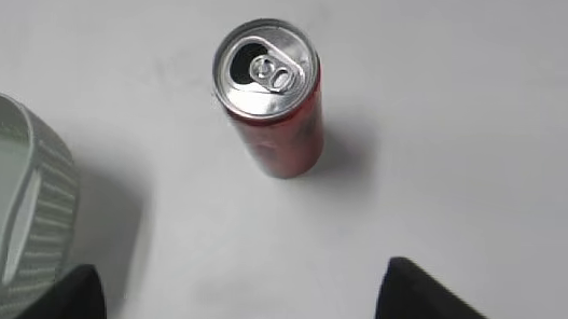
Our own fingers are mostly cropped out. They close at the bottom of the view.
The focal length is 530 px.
To grasp the can, the jaws have to slide right.
The z-distance from the camera to the can is 0.268 m.
